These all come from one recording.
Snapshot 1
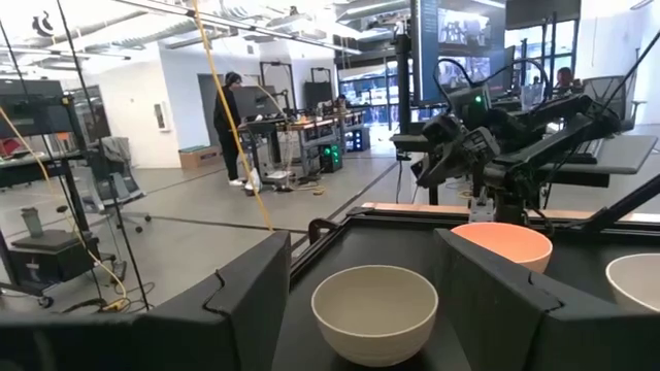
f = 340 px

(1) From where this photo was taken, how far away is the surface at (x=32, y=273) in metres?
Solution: 2.4 m
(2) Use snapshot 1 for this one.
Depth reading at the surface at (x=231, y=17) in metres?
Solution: 5.6 m
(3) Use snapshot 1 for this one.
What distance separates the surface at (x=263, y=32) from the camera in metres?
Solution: 5.9 m
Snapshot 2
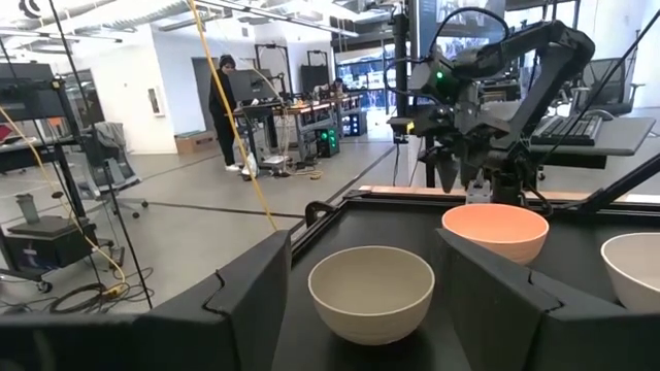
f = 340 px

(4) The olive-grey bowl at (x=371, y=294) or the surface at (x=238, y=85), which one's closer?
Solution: the olive-grey bowl at (x=371, y=294)
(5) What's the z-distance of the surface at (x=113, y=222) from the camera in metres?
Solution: 3.5 m
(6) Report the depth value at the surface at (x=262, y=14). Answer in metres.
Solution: 5.8 m
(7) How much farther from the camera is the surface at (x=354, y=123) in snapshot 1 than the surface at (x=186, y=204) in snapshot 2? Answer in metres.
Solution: 2.2 m
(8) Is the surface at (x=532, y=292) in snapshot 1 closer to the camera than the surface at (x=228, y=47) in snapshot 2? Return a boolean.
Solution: true
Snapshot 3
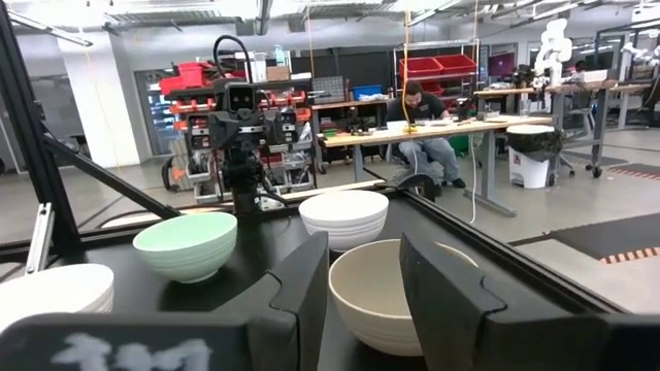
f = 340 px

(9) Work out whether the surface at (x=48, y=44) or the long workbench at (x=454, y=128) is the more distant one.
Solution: the surface at (x=48, y=44)
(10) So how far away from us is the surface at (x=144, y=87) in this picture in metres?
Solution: 5.0 m
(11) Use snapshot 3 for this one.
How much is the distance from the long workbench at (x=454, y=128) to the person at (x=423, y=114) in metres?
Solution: 0.3 m
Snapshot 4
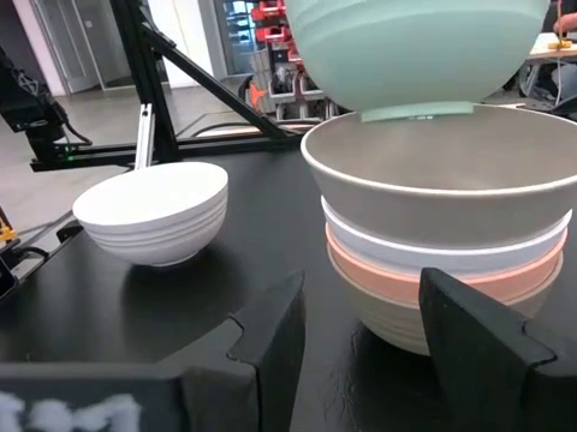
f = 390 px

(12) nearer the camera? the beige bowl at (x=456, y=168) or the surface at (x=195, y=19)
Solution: the beige bowl at (x=456, y=168)
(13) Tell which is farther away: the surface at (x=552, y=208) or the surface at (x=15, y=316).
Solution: the surface at (x=15, y=316)
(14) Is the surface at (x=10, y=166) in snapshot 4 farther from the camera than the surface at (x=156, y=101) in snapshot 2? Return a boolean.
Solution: false
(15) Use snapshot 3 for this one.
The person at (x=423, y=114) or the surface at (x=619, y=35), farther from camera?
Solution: the surface at (x=619, y=35)
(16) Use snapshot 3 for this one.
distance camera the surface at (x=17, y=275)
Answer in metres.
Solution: 0.6 m
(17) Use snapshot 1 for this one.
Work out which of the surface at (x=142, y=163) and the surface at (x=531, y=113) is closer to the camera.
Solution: the surface at (x=531, y=113)
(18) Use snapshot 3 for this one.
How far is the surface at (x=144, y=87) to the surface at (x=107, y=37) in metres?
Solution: 0.8 m
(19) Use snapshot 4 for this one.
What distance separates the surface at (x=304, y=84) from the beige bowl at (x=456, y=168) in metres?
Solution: 2.2 m
